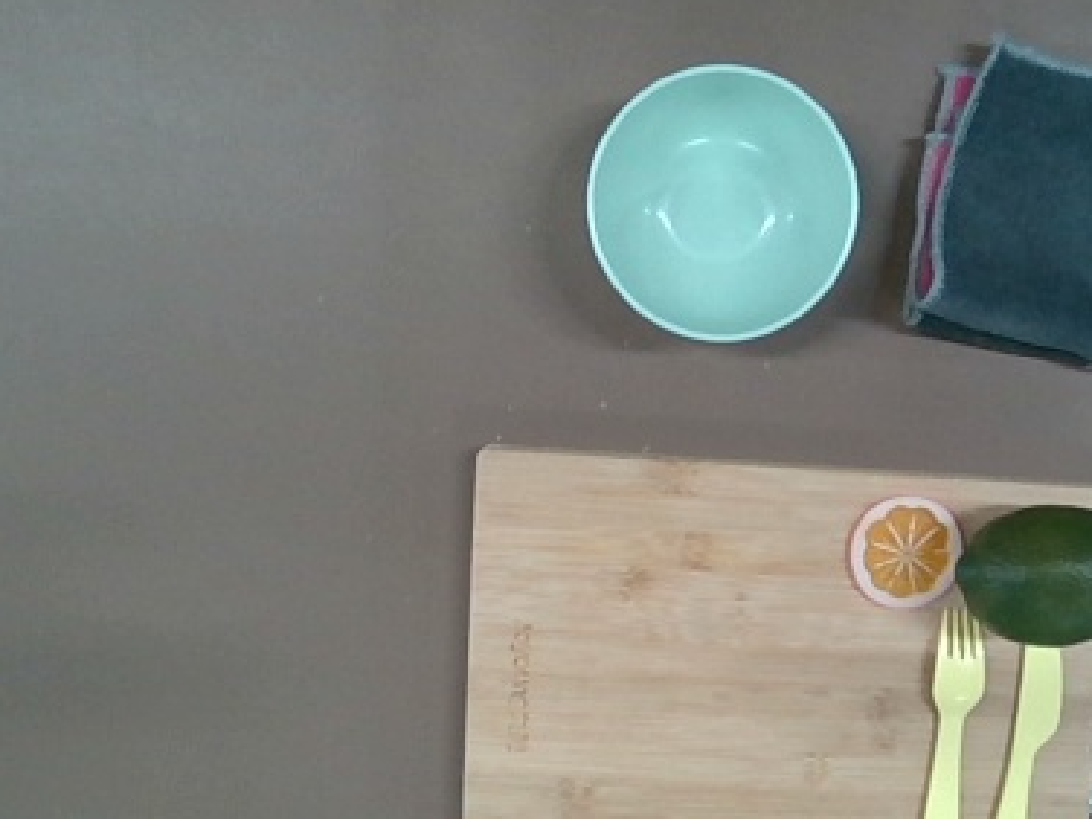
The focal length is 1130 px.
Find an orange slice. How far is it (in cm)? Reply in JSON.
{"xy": [904, 550], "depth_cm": 56.3}
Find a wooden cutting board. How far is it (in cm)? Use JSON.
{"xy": [776, 678], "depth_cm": 57.4}
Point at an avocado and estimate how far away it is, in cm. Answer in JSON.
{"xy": [1058, 576], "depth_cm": 50.9}
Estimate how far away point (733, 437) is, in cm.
56.7
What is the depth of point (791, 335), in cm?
56.1
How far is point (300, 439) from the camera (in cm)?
55.8
